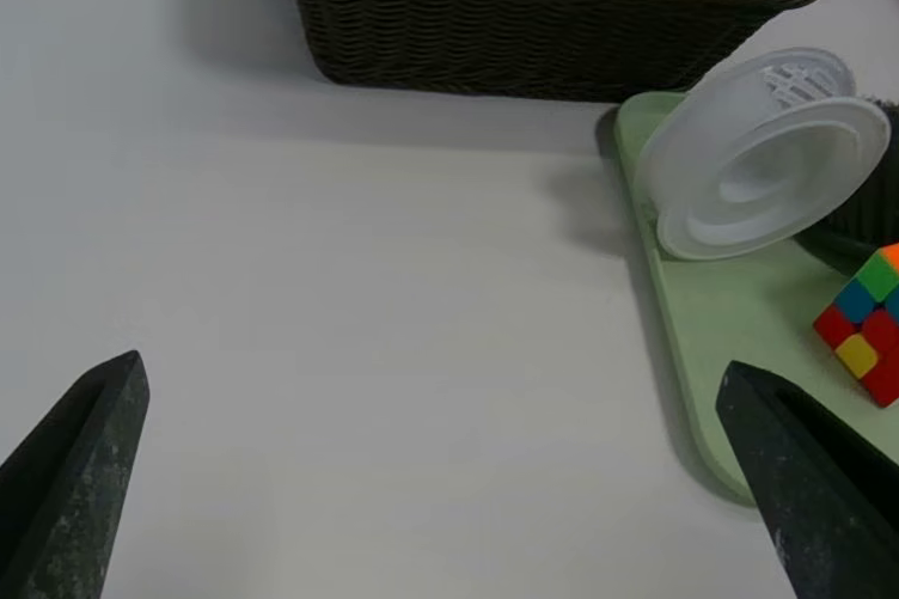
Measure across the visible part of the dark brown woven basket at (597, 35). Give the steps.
Physical size ≈ 24.1 cm
Opposite edges: (306, 34), (748, 34)
Apparent size = 748 − 306 = 442 px
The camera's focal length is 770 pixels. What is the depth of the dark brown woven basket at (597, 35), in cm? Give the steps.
Distance from the camera = focal length × physical size / apparent size = 770 × 24.1 / 442 = 42.0 cm
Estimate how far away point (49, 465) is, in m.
0.10
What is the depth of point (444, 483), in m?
0.33
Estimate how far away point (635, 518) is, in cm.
32.5
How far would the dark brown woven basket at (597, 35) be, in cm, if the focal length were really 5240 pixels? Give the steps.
Distance from the camera = focal length × physical size / apparent size = 5240 × 24.1 / 442 = 285.7 cm
